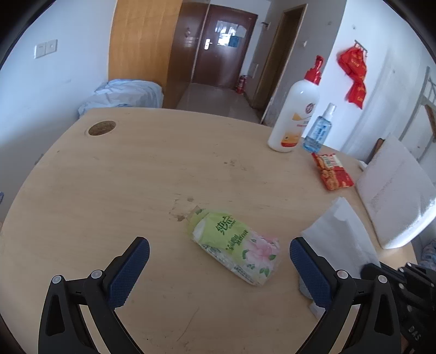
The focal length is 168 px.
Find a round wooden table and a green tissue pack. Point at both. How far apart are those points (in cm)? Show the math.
Round wooden table: at (109, 191), depth ≈ 16.5 cm
Green tissue pack: at (237, 245), depth ≈ 13.2 cm
Difference across the image ≈ 14.9 cm
Depth difference = 16.5 − 13.2 = 3.3 cm
Total distance = √(difference across the image² + depth difference²) = √(14.9² + 3.3²) = 15.3 cm
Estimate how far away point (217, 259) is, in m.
0.137
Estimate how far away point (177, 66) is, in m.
1.391
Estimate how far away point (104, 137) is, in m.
0.226
